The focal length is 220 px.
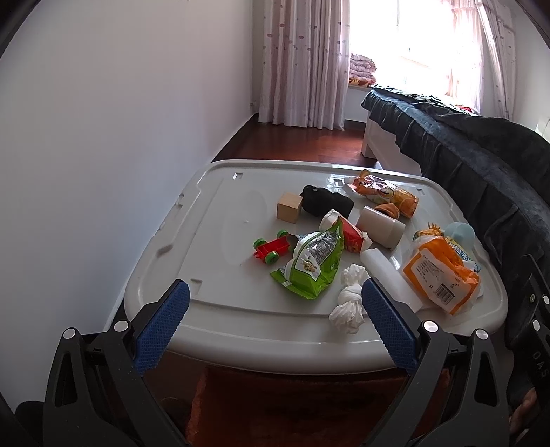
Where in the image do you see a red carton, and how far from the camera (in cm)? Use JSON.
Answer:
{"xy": [352, 237], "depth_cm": 30.5}

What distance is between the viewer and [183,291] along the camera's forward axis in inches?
3.85

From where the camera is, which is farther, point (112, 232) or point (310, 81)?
point (310, 81)

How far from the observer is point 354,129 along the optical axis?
191.3 centimetres

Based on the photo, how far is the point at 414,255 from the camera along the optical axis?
25.7 cm

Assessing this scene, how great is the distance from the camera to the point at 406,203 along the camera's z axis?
14.09 inches

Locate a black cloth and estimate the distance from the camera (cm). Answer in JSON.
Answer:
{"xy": [326, 202], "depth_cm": 35.3}

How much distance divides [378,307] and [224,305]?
0.202 metres

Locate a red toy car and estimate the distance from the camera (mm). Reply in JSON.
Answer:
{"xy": [272, 249], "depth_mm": 297}

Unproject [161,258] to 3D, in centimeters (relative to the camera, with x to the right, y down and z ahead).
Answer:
(-17.5, 5.3, 29.6)

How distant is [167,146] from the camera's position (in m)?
0.689

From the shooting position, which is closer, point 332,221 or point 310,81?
point 332,221

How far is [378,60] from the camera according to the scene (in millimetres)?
1502

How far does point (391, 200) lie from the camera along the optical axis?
37.3 cm

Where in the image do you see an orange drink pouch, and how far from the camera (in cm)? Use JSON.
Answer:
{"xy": [386, 193], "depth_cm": 37.7}

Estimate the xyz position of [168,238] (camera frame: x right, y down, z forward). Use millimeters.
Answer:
(-173, 24, 321)

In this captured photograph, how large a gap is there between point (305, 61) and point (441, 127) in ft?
4.717

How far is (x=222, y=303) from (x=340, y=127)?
79.11 inches

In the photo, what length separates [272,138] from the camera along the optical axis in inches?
65.64

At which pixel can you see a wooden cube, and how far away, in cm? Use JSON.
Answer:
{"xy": [290, 207], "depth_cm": 34.8}

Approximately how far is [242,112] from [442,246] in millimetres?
1693

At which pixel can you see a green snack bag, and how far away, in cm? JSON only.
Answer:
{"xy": [312, 263], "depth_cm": 25.1}

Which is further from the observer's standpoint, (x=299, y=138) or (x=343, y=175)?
(x=299, y=138)
